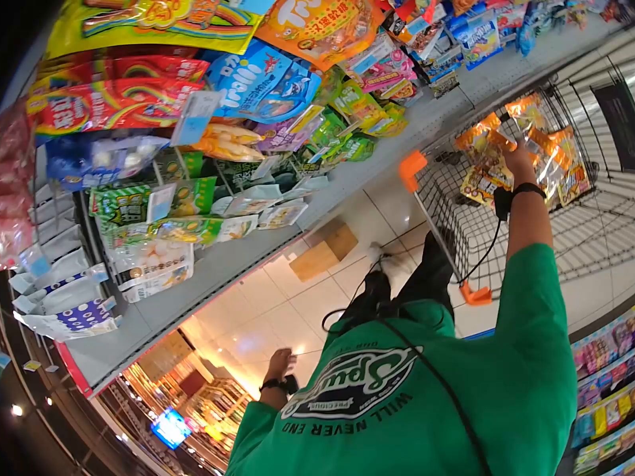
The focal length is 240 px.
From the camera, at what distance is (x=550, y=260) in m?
0.219

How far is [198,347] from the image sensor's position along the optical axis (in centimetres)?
435.8

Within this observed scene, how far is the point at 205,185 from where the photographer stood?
44.5 cm

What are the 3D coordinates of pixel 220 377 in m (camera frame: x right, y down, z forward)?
(-2.240, 3.025, 4.457)

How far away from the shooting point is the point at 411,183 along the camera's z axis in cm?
47.3

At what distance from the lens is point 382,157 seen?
1125 millimetres

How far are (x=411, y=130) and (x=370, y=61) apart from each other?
72.1 cm

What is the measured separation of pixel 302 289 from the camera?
1841 millimetres

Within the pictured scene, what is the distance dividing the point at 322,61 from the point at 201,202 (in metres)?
0.358

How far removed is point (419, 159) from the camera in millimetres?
447

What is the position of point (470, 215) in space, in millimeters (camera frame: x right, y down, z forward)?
(515, -81, 710)

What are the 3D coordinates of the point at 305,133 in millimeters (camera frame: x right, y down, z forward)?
(-42, -305, 670)

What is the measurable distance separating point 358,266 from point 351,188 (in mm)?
496

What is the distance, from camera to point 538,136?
0.457m

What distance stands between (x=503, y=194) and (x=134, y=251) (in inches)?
34.48

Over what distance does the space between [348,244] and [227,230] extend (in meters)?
0.699

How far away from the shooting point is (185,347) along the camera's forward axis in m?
4.345

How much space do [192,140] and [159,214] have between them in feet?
0.560
